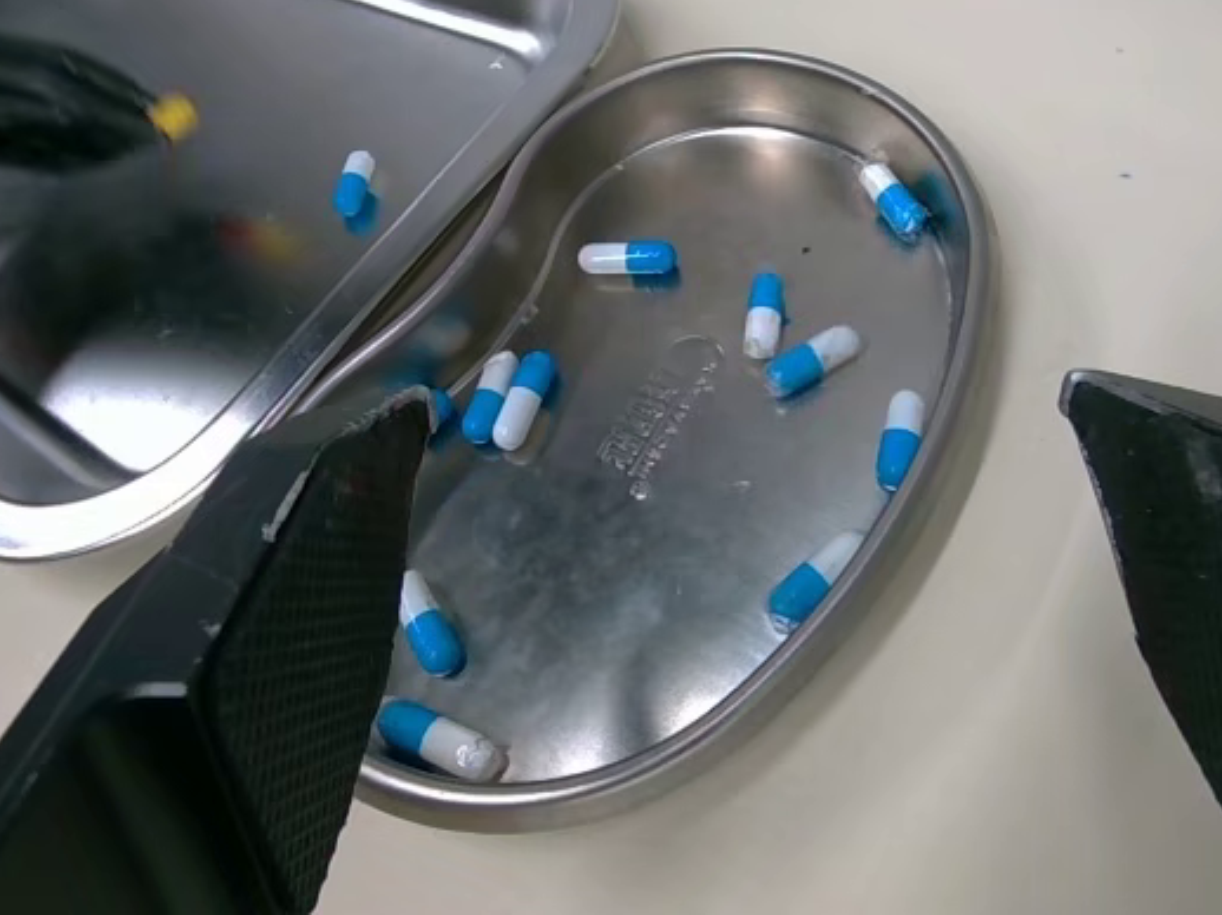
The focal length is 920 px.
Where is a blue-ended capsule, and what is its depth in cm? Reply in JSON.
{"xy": [645, 255], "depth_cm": 20.9}
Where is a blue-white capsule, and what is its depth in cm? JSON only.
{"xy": [833, 347], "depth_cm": 18.9}
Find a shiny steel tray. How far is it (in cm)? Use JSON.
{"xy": [607, 560], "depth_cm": 17.7}
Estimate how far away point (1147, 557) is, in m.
0.087
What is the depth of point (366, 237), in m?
0.236
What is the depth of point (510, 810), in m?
0.140
